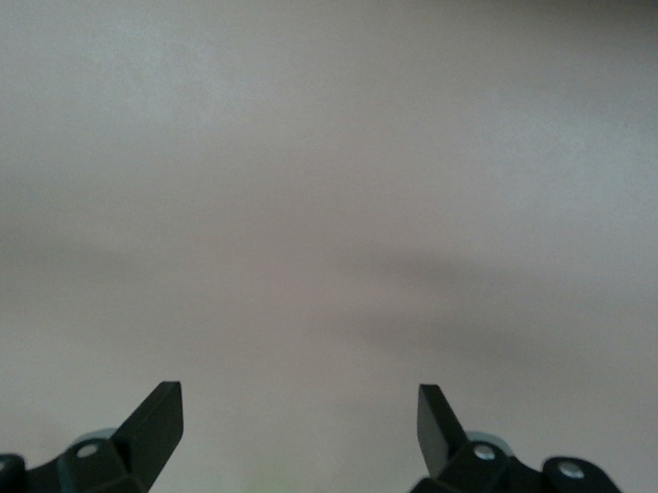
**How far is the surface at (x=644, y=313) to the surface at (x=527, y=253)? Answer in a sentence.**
They're about 20.5 cm apart.

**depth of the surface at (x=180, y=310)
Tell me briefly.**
Around 56.6 cm.

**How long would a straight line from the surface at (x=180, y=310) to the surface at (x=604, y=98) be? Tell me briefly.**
Around 62.8 cm, point to point.

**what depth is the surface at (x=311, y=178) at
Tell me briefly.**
About 52.8 cm.

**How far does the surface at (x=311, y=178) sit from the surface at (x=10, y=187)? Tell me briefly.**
Close to 39.2 cm.

